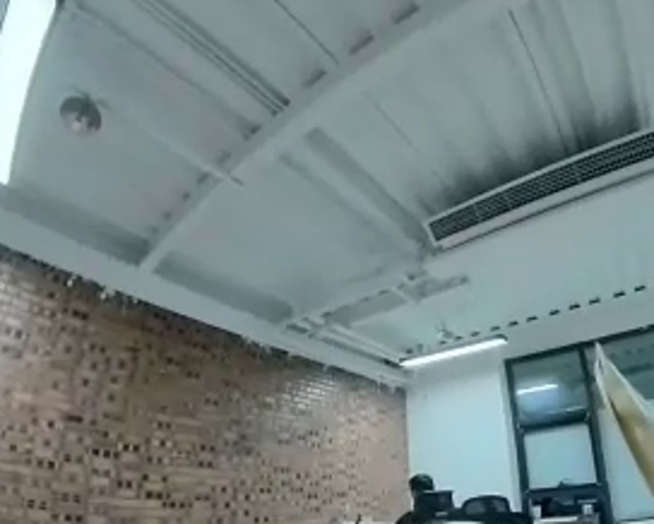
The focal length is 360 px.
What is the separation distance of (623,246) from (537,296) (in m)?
1.364

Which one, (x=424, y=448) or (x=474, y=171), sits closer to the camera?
(x=474, y=171)

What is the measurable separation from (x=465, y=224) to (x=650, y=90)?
1.664 metres

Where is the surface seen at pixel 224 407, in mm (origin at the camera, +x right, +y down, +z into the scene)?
(-1196, 1571, 3909)

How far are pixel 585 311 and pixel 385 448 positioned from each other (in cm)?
396.9

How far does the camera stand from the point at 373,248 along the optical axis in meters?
3.727

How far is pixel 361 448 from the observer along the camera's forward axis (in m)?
5.115

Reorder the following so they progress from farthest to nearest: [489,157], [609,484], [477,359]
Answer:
1. [477,359]
2. [609,484]
3. [489,157]

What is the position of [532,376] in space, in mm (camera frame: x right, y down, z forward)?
(3232, 1780, 4908)

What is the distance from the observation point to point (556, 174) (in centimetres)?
219.6

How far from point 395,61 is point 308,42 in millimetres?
566

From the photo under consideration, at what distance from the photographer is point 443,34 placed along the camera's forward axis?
5.556 feet

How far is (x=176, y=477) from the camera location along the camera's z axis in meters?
3.187

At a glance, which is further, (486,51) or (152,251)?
(152,251)

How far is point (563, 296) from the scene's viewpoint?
13.613 feet

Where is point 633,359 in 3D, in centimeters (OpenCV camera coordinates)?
(441.0, 130.2, 389.0)

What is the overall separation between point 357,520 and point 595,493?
3530mm

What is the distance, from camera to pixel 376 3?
184.4 cm

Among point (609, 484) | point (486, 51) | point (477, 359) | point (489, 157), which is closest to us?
point (486, 51)

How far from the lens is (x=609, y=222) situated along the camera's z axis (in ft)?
9.288

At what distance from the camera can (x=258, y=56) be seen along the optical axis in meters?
2.195

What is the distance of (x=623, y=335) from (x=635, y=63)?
4.246 metres

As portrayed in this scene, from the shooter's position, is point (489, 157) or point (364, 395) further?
point (364, 395)
